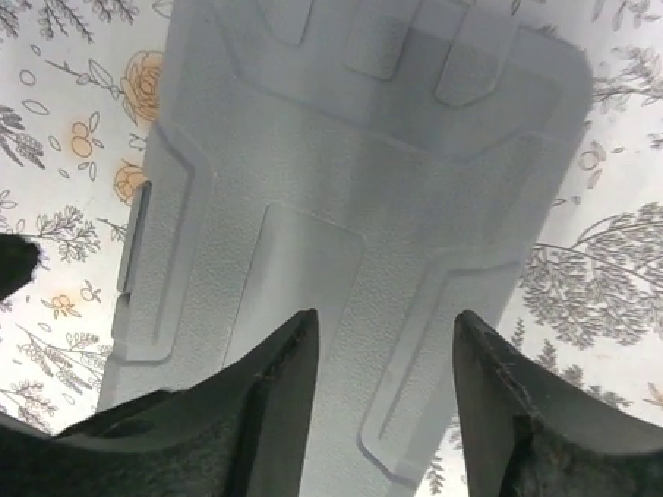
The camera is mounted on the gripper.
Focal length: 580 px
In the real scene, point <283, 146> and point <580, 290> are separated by 11.7 cm, point to point.
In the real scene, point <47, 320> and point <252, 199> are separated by 15.0 cm, point to point.
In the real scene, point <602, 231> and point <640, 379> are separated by 6.0 cm, point to point.
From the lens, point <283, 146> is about 16.2 cm away.
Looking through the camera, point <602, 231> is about 19.1 cm away.
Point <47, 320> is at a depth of 26.8 cm.
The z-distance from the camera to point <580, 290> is 19.9 cm.
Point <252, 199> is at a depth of 16.9 cm.
